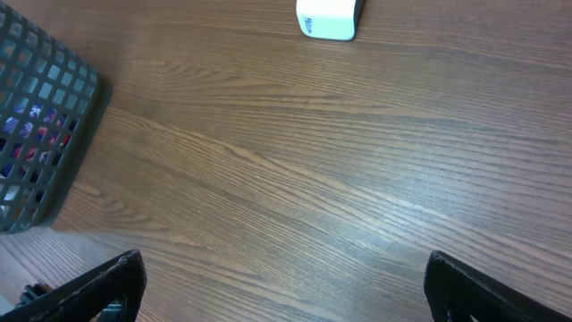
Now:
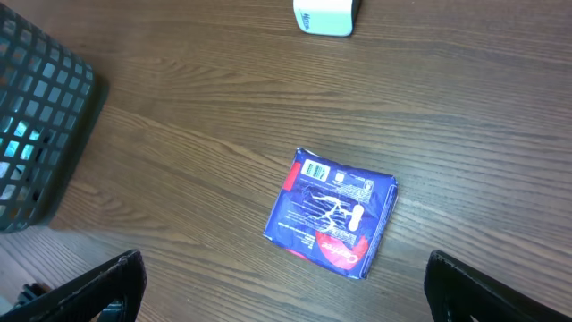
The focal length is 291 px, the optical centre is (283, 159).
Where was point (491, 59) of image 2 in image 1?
[492, 64]
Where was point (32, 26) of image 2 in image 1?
[38, 29]
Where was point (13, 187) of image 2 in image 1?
[17, 187]
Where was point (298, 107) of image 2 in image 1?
[300, 110]
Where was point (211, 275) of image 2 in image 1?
[212, 276]
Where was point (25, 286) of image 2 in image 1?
[27, 287]
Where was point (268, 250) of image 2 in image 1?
[270, 253]
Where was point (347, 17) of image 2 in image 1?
[349, 22]
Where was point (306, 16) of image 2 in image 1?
[308, 20]
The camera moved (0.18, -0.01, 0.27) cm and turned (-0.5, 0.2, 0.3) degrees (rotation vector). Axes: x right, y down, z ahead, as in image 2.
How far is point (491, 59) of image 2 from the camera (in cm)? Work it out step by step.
In image 1: (492, 64)
Lens distortion: small
With the camera's turn undone = (492, 64) rotated by (0.5, -0.2, -0.3) degrees = (491, 60)
Disparity in y = 60 - 59 = 1 px, too small to triangulate
Estimated depth ≈ 36.8 cm
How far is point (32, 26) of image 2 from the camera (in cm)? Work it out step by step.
In image 1: (38, 29)
Lens distortion: small
With the camera's turn undone = (38, 29) rotated by (0.5, -0.2, -0.3) degrees = (35, 27)
Disparity in x = 35 - 32 = 3 px, too small to triangulate
Estimated depth ≈ 47.6 cm
